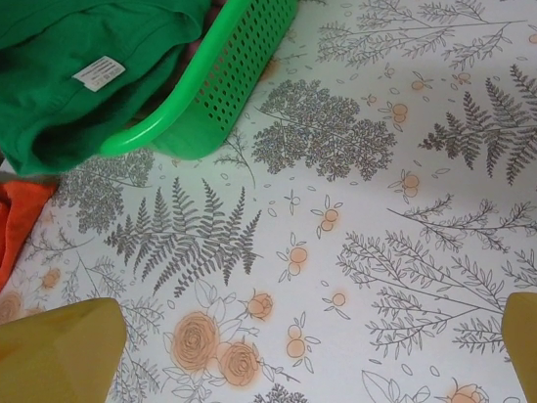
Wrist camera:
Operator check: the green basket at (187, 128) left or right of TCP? Left
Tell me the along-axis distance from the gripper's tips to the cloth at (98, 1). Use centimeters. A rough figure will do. Approximately 24 cm
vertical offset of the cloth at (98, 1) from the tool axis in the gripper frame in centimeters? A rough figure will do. Up 7 cm
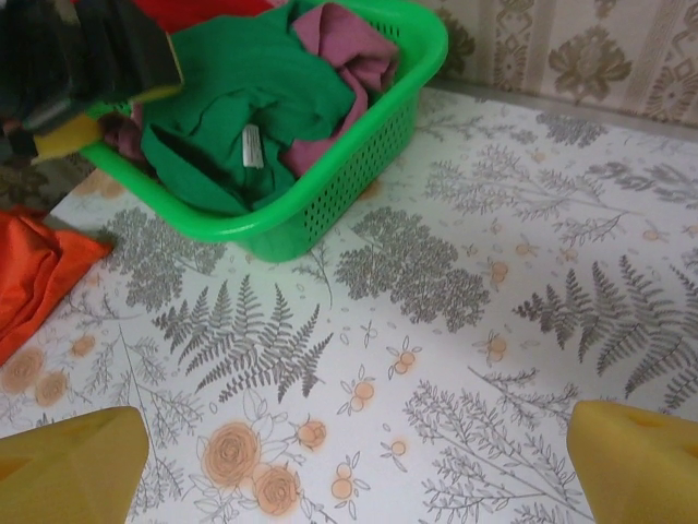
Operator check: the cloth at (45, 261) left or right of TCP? Left
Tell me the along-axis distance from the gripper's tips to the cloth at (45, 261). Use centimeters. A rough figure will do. Approximately 27 cm
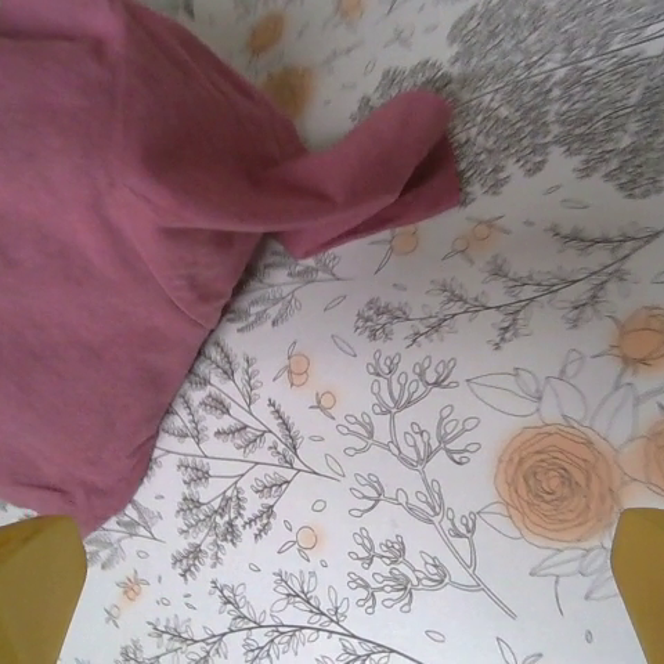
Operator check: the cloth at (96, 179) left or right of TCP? Left
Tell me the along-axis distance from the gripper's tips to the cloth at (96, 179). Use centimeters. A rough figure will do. Approximately 8 cm
